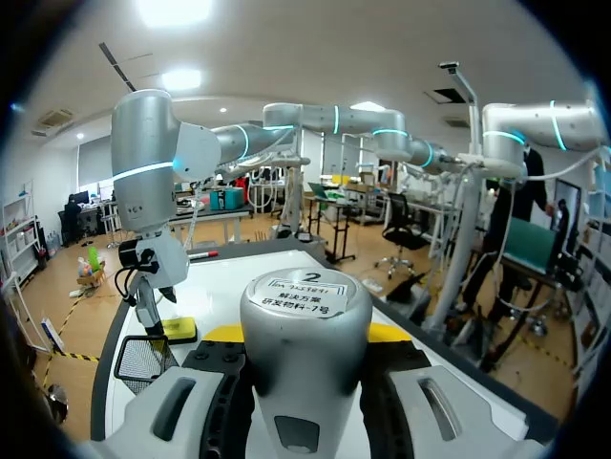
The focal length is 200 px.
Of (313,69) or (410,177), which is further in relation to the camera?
(410,177)

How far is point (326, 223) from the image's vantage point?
406.8cm

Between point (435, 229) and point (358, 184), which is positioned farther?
point (358, 184)

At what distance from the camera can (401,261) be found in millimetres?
2334

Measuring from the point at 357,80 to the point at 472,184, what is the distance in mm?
2837

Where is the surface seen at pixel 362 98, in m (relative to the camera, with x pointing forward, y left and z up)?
(3.113, -0.989, 2.652)

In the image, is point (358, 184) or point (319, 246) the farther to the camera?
point (358, 184)

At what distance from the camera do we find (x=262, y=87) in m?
2.799

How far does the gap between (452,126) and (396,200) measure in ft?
10.804

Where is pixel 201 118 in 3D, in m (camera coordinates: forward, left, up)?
(3.773, 2.638, 2.885)

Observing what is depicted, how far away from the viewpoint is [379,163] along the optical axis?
210.84 inches

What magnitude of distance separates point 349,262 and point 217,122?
4711mm

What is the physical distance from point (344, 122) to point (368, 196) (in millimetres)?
3970

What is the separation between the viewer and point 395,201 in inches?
86.92

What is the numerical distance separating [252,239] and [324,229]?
1.312 meters

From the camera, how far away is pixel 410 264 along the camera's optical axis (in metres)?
2.345

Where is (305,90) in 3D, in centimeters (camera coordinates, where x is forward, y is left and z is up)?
(300.9, 8.4, 269.0)

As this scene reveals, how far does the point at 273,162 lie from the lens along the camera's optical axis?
195.0 centimetres

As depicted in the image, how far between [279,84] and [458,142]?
404.7 centimetres

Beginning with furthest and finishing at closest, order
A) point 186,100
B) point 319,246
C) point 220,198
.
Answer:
1. point 186,100
2. point 319,246
3. point 220,198

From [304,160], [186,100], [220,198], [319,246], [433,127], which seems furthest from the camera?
[433,127]

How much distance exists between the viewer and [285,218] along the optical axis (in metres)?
2.512

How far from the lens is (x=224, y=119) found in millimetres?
4144
